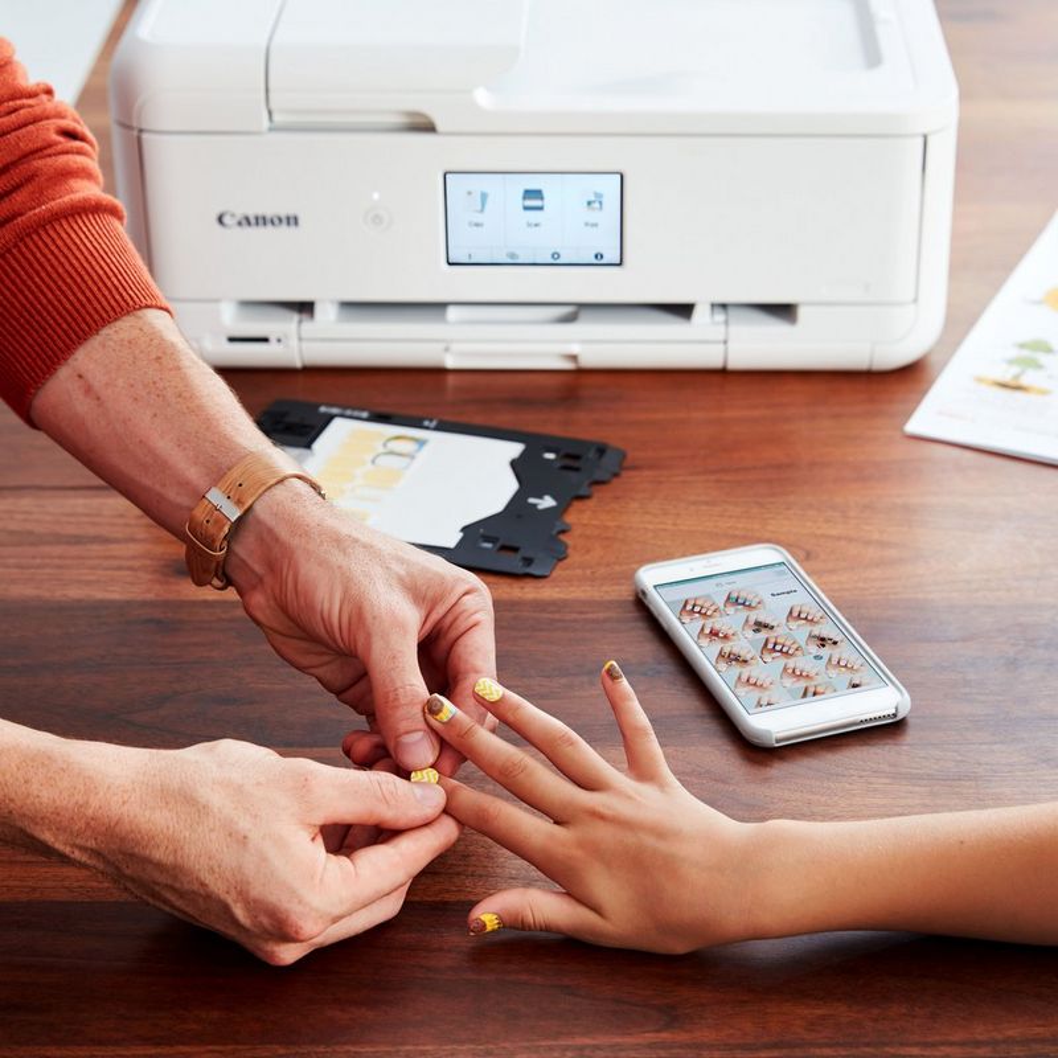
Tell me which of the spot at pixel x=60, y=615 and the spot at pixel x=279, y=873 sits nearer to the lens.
The spot at pixel x=279, y=873.
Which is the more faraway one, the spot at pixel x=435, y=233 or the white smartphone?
The spot at pixel x=435, y=233.
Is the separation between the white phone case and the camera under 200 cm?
Yep.
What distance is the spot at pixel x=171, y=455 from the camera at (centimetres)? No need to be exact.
Approx. 116 cm.
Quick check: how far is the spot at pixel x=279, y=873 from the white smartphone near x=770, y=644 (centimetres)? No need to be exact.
Approx. 27 cm.
